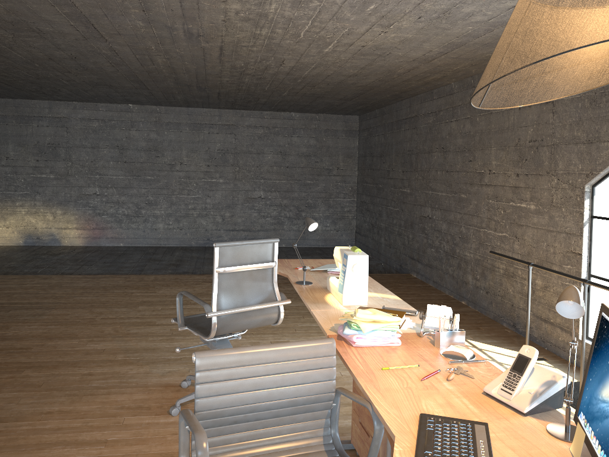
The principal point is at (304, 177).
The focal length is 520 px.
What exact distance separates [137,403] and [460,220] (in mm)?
4037

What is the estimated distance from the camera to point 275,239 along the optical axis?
3.17 meters

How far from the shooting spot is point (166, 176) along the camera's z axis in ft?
32.0

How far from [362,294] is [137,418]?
1.48 meters

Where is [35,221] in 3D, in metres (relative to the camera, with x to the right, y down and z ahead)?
(-4.81, 0.79, 9.38)

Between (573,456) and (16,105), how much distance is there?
10034 millimetres

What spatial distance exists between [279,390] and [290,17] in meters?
2.74

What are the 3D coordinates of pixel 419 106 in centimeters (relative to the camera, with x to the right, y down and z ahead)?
(159, -98, 726)

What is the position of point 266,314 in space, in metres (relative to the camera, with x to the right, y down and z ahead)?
(-0.23, 0.81, 3.11)

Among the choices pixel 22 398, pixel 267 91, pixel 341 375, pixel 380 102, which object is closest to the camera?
pixel 22 398

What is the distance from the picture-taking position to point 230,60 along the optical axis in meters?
5.33

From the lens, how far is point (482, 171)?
5.51 m

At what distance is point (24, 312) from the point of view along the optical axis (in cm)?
496

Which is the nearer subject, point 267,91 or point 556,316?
point 556,316

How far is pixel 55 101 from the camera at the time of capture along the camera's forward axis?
940 cm

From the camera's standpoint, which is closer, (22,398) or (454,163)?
(22,398)

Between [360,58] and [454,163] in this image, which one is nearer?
[360,58]

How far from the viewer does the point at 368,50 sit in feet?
15.5

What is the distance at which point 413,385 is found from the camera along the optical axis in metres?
1.73

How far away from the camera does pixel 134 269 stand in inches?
298

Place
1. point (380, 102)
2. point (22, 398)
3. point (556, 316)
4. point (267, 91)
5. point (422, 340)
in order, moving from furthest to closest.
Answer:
point (380, 102), point (267, 91), point (556, 316), point (22, 398), point (422, 340)

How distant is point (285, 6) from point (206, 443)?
2813mm

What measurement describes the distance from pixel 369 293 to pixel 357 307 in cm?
34
